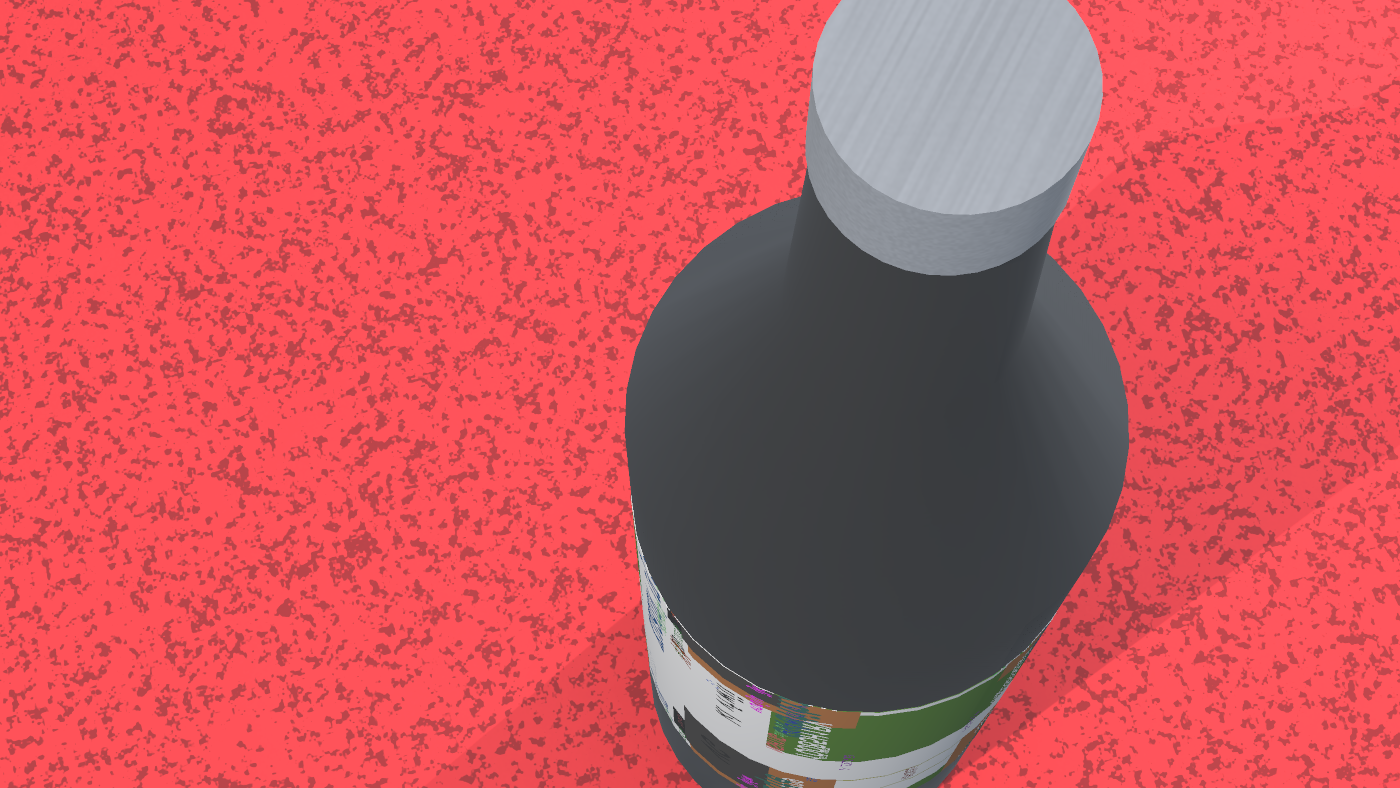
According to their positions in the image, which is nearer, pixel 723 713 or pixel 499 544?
pixel 723 713

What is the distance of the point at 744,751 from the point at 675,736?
60 mm

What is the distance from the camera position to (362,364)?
0.55m

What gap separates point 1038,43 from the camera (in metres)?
0.24

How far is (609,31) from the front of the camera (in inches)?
22.61

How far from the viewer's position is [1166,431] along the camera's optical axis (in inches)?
21.32

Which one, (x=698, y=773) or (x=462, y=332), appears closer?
(x=698, y=773)

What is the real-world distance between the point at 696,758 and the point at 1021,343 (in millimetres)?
209

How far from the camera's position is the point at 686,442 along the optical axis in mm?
327

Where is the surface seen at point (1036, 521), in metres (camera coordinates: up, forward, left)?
(-0.018, 0.322, -0.047)

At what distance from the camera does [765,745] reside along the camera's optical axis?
417mm

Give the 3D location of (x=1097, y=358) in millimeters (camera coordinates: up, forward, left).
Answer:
(5, 334, -58)

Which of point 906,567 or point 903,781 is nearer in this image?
point 906,567

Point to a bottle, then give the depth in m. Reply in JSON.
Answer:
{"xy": [879, 412], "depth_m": 0.294}

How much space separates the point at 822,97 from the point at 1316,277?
13.54 inches

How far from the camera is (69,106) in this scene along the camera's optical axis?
56.8 centimetres

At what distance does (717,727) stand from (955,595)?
113 millimetres

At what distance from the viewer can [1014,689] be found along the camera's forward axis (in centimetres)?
52.2
